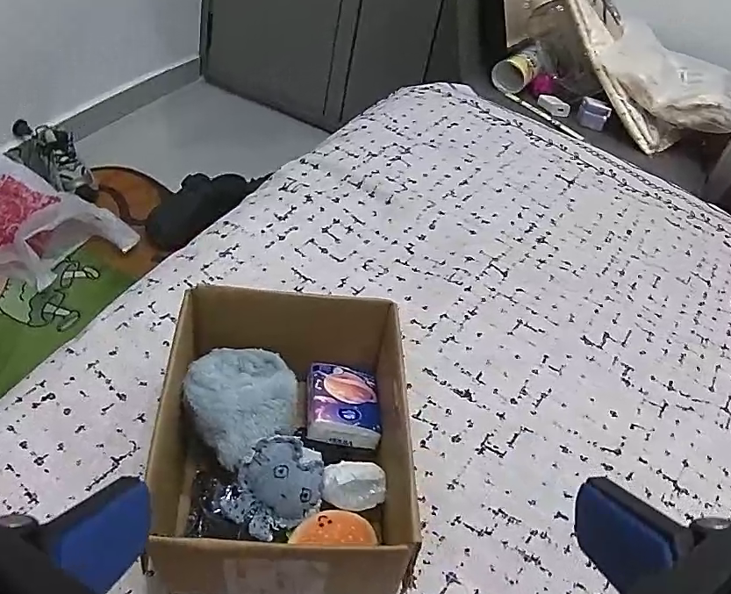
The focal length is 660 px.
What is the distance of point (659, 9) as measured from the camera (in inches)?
45.13

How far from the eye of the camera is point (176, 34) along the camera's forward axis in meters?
1.698

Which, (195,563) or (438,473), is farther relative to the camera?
(438,473)

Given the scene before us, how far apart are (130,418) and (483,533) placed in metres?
0.278

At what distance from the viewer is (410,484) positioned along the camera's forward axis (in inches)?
14.36

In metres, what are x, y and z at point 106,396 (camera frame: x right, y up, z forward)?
(-0.202, -0.076, 0.478)

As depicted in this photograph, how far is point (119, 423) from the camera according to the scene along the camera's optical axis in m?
0.466

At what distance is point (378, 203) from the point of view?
713 millimetres

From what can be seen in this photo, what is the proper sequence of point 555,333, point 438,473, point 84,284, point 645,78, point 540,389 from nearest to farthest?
point 438,473 < point 540,389 < point 555,333 < point 645,78 < point 84,284

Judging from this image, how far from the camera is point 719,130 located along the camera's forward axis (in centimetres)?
95.3

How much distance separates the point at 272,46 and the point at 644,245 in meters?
1.295

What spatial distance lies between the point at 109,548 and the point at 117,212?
1.355 meters

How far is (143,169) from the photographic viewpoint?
150.6 centimetres

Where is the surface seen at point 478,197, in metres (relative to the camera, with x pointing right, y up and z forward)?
(0.133, 0.117, 0.754)

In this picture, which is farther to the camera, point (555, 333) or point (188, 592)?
point (555, 333)

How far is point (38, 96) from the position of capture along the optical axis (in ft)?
4.510

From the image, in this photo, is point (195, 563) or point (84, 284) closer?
point (195, 563)

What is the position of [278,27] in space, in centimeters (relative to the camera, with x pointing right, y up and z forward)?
(-23.5, 73.4, 166.1)

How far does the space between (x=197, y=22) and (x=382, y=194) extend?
133.5 cm

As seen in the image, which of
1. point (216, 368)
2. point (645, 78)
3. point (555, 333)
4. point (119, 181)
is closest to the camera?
point (216, 368)

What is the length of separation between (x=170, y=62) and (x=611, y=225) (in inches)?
56.24

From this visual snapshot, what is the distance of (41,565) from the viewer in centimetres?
7.8

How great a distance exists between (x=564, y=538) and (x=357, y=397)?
188mm
